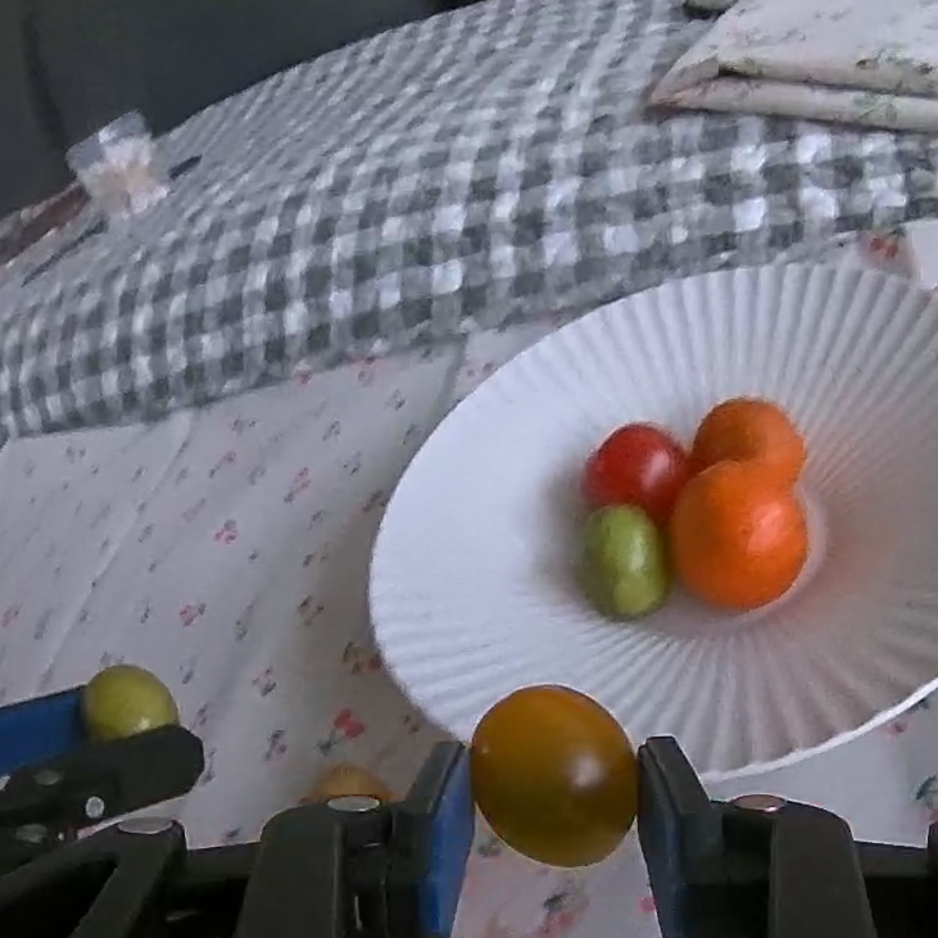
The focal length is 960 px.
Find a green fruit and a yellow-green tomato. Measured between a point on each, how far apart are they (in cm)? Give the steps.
Green fruit: at (621, 544), depth ≈ 27.8 cm
Yellow-green tomato: at (551, 758), depth ≈ 13.1 cm
Gap in the image plane ≈ 3.4 cm
Depth gap = 27.8 - 13.1 = 14.7 cm
Total distance = √(gap in the image plane² + depth gap²) = √(3.4² + 14.7²) = 15.1 cm
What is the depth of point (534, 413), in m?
0.344
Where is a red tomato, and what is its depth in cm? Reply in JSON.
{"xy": [643, 470], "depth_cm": 29.5}
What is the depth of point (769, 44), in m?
0.422
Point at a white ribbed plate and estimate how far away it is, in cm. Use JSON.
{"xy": [936, 470], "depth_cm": 26.8}
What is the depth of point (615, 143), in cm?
44.3
